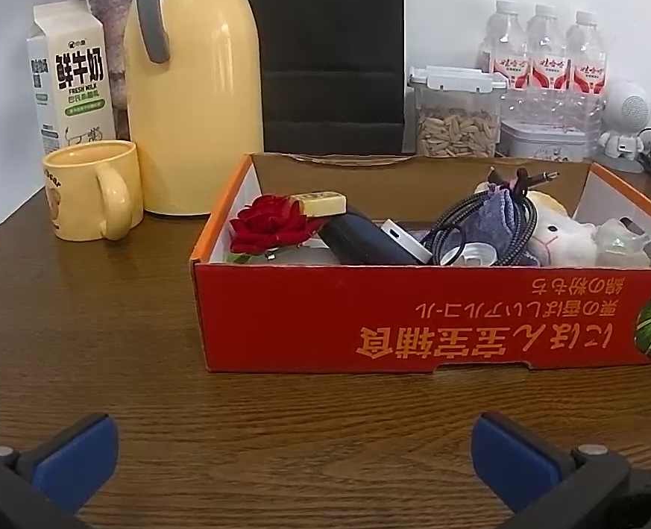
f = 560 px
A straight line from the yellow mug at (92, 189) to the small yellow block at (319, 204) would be 24 centimeters long.
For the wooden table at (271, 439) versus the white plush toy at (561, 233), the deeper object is the white plush toy.
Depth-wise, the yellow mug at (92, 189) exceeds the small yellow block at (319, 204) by 12 centimeters.
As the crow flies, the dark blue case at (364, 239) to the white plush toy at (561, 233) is 14 centimeters.
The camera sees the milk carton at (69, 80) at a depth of 55 centimeters.
